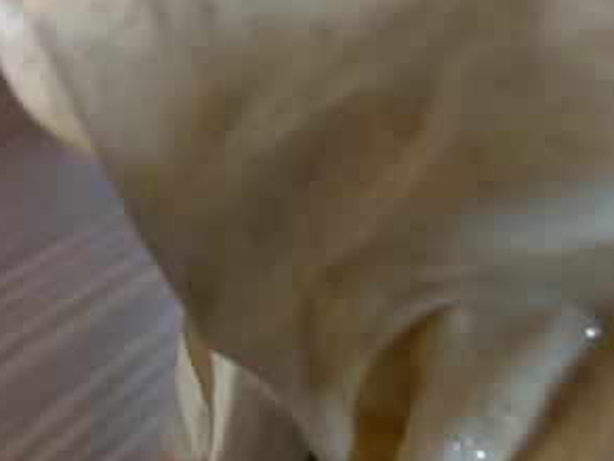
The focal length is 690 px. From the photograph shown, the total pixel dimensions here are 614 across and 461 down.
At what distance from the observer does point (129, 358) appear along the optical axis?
0.766 feet

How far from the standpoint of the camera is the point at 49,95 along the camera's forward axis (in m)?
0.21

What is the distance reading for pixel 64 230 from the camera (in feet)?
0.72

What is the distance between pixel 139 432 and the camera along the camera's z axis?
235 mm

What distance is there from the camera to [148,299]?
0.785ft

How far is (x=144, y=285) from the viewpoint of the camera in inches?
9.41

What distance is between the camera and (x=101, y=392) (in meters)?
0.23

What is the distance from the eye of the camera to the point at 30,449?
211 millimetres
